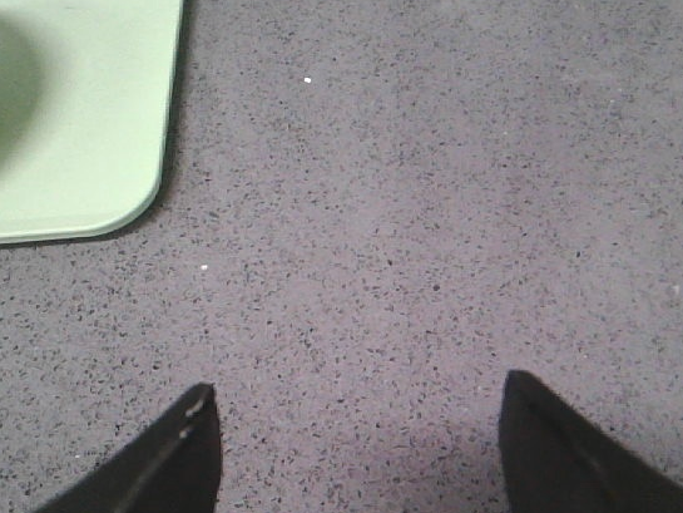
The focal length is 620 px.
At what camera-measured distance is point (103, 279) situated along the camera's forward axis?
1.043 ft

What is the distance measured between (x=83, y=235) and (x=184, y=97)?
112 millimetres

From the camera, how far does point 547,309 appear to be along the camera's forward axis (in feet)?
0.959

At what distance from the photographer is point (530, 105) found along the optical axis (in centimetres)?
36.3

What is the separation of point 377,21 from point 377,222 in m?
0.164

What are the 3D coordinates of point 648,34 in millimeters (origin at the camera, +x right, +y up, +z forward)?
(194, 140, 388)

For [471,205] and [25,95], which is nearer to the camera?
[471,205]

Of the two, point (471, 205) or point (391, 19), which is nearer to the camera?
point (471, 205)

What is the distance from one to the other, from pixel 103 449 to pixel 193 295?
0.262 feet

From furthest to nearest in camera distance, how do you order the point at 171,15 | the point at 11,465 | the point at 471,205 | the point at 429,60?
the point at 171,15, the point at 429,60, the point at 471,205, the point at 11,465

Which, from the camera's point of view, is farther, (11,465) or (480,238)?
(480,238)

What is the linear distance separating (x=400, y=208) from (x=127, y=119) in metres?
0.175

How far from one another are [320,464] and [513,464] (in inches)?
6.61

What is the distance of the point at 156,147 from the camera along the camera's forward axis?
1.170ft

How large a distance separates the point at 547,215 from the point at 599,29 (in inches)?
6.11

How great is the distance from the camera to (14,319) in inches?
12.16

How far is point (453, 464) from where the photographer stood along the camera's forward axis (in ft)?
0.845

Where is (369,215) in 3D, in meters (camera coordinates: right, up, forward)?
(0.015, 0.022, 0.329)

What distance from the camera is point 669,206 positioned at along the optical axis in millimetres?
318

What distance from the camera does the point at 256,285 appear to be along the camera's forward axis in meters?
0.310

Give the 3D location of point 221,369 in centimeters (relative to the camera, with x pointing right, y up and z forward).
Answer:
(-5.6, -5.2, 28.7)

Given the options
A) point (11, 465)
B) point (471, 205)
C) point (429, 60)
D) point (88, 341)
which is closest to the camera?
point (11, 465)

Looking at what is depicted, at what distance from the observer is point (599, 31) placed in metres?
0.393
